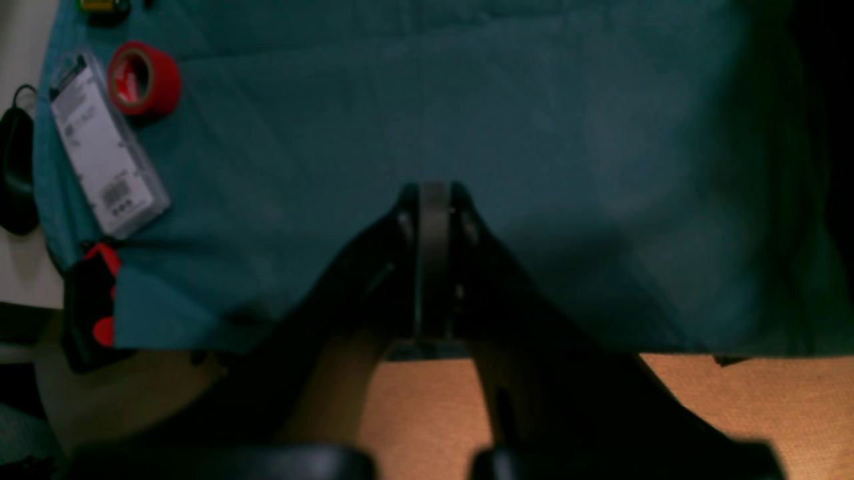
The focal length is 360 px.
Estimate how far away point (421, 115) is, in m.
0.200
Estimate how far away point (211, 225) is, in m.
0.245
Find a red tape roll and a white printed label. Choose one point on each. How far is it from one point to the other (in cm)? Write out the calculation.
Red tape roll: pixel (143, 75), depth ~ 25.1 cm
White printed label: pixel (114, 185), depth ~ 24.3 cm
Offset across the image ~ 8.0 cm
Depth offset = 25.1 - 24.3 = 0.8 cm
Straight-line distance = sqrt(offset across the image**2 + depth offset**2) = sqrt(8.0**2 + 0.8**2) = 8.0 cm
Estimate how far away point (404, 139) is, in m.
0.204
